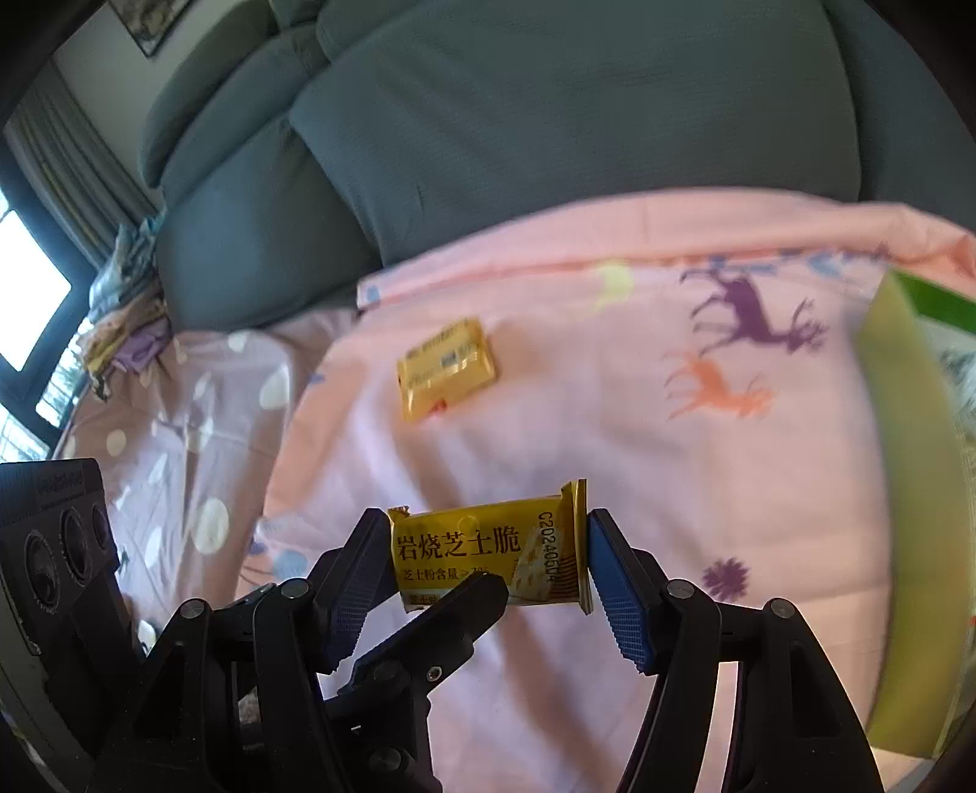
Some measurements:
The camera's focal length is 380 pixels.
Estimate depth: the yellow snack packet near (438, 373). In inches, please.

11.4 in.

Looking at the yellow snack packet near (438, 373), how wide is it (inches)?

3.1 in or so.

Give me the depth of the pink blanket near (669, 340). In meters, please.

About 0.248 m from the camera.

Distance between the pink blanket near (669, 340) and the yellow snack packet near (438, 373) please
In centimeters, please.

It's about 17.6 cm.

